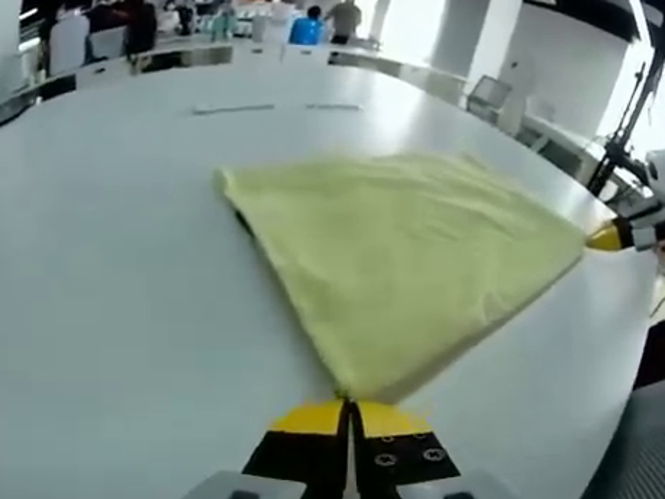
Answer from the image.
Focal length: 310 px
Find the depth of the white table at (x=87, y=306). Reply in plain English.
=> I'd say 5.2 inches.
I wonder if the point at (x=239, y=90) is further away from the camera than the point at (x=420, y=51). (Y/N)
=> N
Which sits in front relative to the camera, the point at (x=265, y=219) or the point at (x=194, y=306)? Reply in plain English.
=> The point at (x=194, y=306), by the look of it.
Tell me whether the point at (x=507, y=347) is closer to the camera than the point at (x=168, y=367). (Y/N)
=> N
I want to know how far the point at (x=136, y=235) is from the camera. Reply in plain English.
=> It's 7.2 inches away.
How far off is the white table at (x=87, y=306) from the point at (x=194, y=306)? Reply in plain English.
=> I get 2.8 inches.
